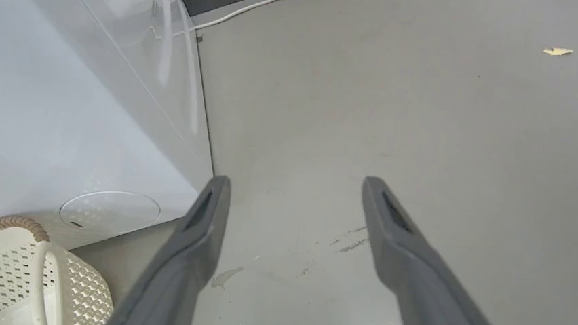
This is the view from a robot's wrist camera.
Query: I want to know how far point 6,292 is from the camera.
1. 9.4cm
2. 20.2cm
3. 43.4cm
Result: 3. 43.4cm
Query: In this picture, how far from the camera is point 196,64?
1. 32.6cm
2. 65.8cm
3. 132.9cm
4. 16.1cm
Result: 2. 65.8cm
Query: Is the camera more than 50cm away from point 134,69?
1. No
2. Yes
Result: 1. No
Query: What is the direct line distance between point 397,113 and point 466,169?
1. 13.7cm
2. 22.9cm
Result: 1. 13.7cm
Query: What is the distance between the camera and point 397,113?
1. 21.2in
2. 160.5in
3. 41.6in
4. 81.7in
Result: 1. 21.2in
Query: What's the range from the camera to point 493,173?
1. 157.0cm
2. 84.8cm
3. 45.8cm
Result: 3. 45.8cm
